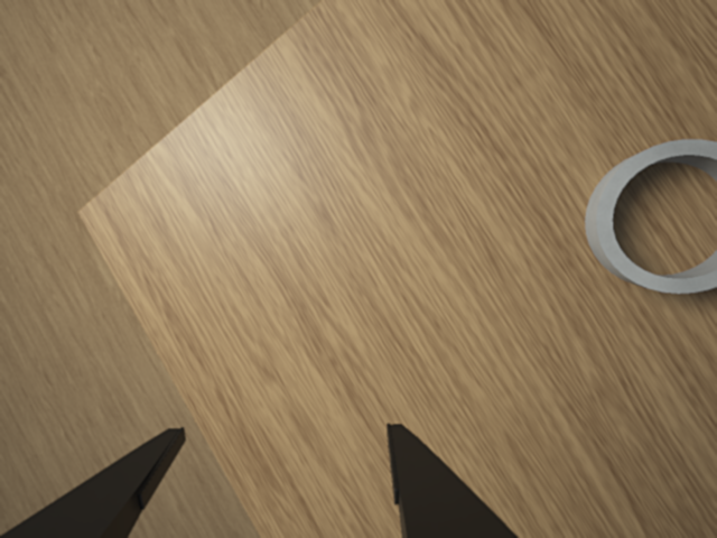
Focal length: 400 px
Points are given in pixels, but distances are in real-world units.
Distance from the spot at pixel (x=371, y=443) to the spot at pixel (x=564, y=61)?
Close to 32.4cm.
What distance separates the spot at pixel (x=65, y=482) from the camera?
142.0cm, roughly.
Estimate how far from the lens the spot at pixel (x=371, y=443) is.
33.3cm.
